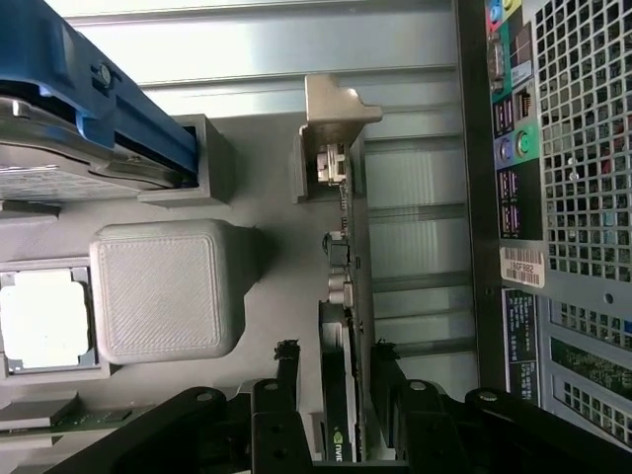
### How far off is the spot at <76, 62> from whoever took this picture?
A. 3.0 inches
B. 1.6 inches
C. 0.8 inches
A. 3.0 inches

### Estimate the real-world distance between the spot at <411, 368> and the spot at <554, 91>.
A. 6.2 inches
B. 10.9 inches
A. 6.2 inches

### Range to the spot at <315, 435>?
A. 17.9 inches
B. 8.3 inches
B. 8.3 inches

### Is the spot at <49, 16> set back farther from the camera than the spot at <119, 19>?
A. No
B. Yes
A. No

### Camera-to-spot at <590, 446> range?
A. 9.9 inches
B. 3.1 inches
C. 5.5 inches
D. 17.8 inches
B. 3.1 inches

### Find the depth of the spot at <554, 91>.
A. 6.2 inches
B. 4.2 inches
A. 6.2 inches

